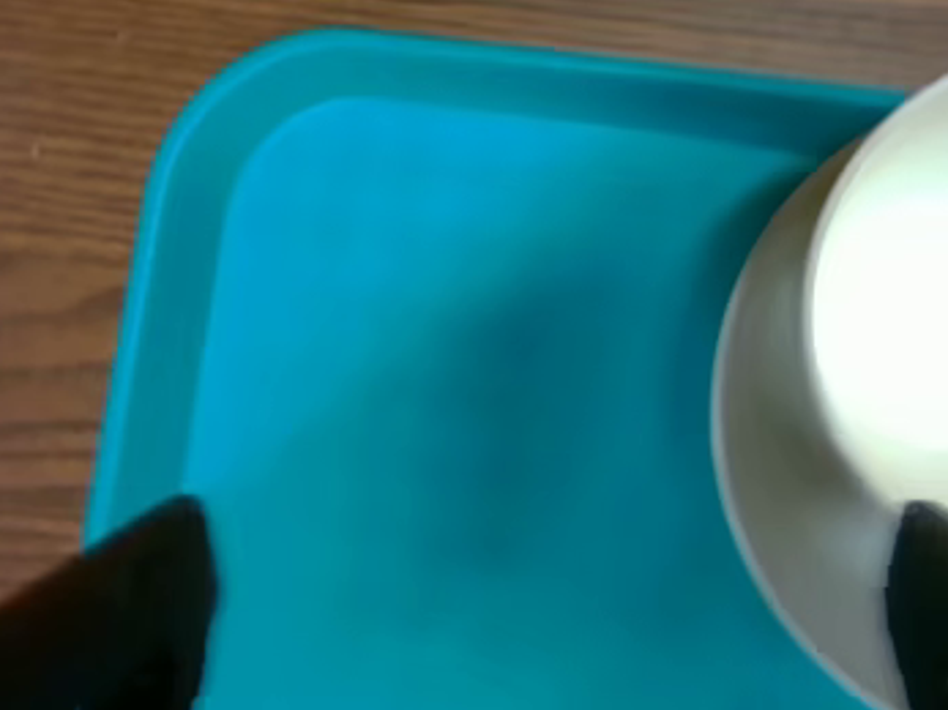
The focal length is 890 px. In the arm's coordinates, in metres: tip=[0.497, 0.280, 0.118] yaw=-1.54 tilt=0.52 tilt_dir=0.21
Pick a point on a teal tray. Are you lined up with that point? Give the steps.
Teal tray: pixel (454, 217)
Spot straight below the gripper: (601, 411)
Error right in the image ≈ -0.036 m
Error up in the image ≈ 0.047 m
Image right, in the arm's axes = (cos(yaw), sin(yaw)) = (cos(-1.54), sin(-1.54)) = (0.031, -1.000)
Image up, in the arm's axes = (-sin(yaw), cos(yaw)) = (1.000, 0.031)
Move = error right × image right + error up × image up = -0.036 × (0.031, -1.000) + 0.047 × (1.000, 0.031) = (0.046, 0.037) m
Goal = tip + move = (0.497, 0.280) + (0.046, 0.037) = (0.543, 0.317) m
Length of the move = √(0.046² + 0.037²) = 0.059 m
Lined up (within 0.02 m)? 0.059 ≥ 0.02, so no
